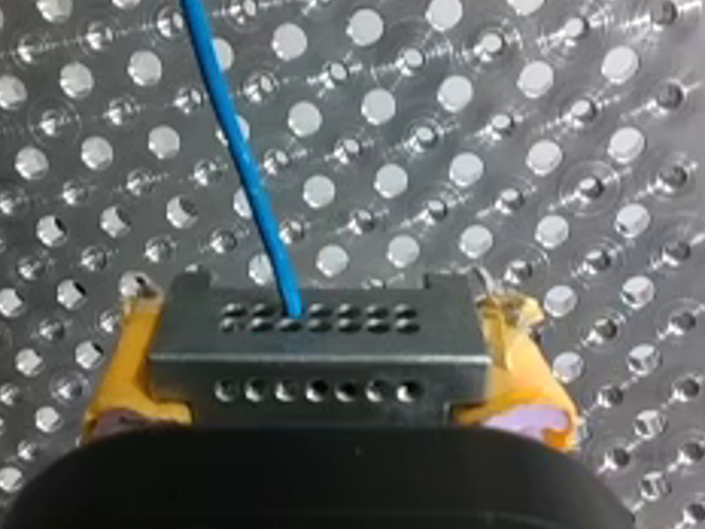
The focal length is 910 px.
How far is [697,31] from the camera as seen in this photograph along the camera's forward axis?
0.226m

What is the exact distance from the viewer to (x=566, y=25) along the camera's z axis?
229 mm

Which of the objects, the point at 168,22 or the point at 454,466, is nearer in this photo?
the point at 454,466

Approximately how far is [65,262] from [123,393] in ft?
0.517

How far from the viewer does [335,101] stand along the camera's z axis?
0.242m

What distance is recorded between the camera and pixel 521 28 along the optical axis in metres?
0.230

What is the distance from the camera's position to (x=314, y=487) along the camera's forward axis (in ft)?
0.258

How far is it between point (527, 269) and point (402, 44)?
2.76 inches

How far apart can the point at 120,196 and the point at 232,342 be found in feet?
0.488

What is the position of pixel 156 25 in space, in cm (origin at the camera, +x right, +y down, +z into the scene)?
(-5.2, -6.3, 24.1)

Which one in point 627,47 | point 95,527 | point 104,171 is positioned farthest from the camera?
point 104,171

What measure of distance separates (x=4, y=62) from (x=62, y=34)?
1.9 cm

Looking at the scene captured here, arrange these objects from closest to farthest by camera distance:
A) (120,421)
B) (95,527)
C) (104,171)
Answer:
(95,527), (120,421), (104,171)

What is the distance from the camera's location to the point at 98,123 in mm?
252

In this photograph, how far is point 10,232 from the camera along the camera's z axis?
266 millimetres

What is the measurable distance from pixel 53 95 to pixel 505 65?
12.3 centimetres

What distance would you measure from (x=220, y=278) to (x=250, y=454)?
184mm

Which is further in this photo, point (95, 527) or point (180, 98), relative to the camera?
point (180, 98)

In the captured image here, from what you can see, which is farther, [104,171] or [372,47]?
[104,171]

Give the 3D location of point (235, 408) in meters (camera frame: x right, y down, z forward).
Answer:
(-0.016, 0.019, 0.121)

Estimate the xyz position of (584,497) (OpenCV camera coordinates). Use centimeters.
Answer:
(2.1, 2.1, 8.2)

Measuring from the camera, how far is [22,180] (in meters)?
0.260

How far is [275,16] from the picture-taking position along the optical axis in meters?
0.236
